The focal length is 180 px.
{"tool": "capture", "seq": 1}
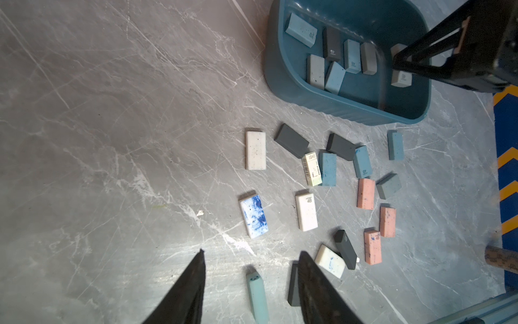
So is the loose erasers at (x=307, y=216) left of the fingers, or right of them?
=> I'm going with right.
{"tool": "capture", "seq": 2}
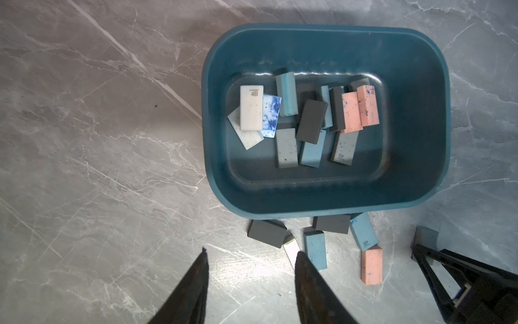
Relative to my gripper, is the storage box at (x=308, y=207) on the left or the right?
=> Right, I think.
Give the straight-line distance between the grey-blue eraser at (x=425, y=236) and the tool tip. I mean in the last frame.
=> Roughly 11.7 inches.
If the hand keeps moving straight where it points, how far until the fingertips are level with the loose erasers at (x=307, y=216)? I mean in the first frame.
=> 4.8 inches ahead.
